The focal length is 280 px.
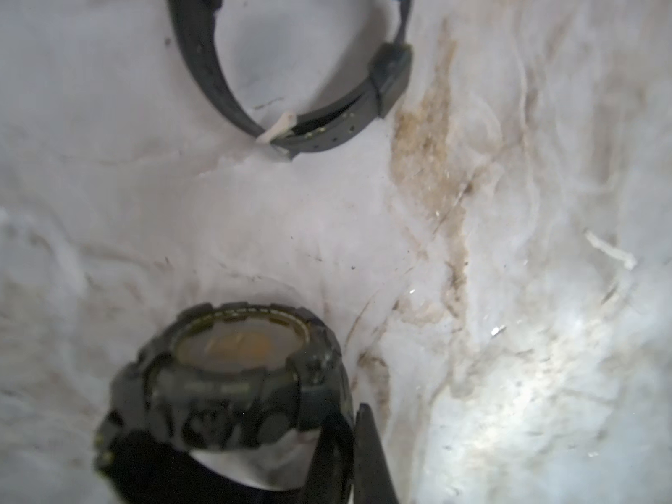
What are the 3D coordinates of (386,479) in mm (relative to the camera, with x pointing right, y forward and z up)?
(12, 62, -48)

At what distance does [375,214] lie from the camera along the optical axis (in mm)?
106

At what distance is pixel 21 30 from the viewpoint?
0.421 feet

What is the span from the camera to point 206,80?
0.094 metres

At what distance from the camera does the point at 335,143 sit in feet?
0.335

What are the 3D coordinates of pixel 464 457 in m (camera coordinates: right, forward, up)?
(0.047, 0.100, -0.070)

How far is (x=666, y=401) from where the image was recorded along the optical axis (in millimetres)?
91

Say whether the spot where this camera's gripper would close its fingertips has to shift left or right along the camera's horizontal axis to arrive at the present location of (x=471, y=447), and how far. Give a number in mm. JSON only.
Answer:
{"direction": "right", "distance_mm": 47}

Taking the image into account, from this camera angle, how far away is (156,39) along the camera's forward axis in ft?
0.391

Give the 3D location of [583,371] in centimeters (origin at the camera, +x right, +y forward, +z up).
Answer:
(8.6, 9.5, -3.9)

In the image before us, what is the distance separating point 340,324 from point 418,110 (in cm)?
7.9

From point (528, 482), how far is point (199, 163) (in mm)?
166

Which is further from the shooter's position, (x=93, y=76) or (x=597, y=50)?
(x=93, y=76)

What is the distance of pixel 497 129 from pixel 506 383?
0.277 feet

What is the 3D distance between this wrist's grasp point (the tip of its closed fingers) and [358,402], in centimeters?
1.4

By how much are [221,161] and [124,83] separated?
0.053 m

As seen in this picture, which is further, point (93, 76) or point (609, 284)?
point (93, 76)

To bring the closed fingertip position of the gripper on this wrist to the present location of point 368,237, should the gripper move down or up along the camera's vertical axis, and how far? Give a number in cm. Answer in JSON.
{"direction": "up", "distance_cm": 5.8}

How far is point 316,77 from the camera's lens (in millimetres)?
109

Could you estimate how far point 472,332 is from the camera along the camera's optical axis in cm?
10.0

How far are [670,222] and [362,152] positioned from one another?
0.105 meters

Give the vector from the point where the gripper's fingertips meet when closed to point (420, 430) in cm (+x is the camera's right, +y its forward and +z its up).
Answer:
(3.0, 0.9, -0.8)

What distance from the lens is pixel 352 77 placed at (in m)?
0.107

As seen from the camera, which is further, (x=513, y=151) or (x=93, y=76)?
(x=93, y=76)

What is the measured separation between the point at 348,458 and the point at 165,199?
11.1 centimetres
